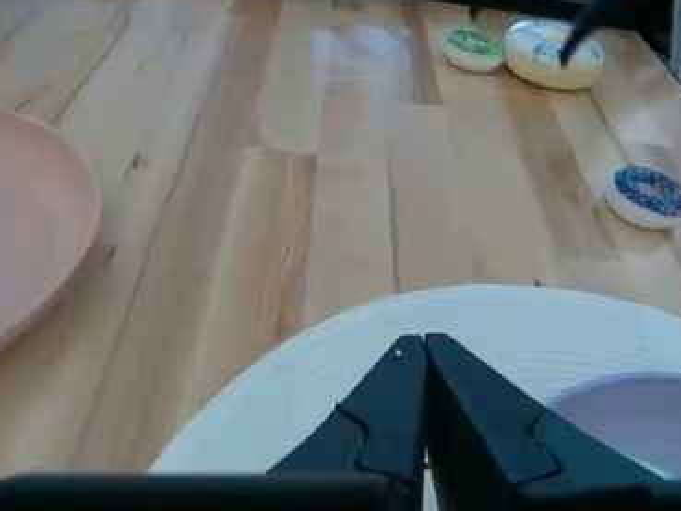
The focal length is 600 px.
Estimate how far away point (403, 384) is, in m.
0.083
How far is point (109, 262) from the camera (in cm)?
28.8
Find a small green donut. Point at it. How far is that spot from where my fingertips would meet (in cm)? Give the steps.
Where the fingertips would meet: pixel (429, 365), depth: about 11.0 cm
Small green donut: pixel (473, 47), depth: about 49.6 cm
Forward = object depth - fingertip depth = 49.6 - 11.0 = 38.6 cm
Right of the fingertips: about 7.3 cm
Down from the fingertips: about -19.7 cm
Distance = sqrt(forward^2 + right^2 + down^2) = sqrt(38.6^2 + 7.3^2 + (-19.7)^2) = 43.9 cm
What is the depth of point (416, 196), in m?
0.363
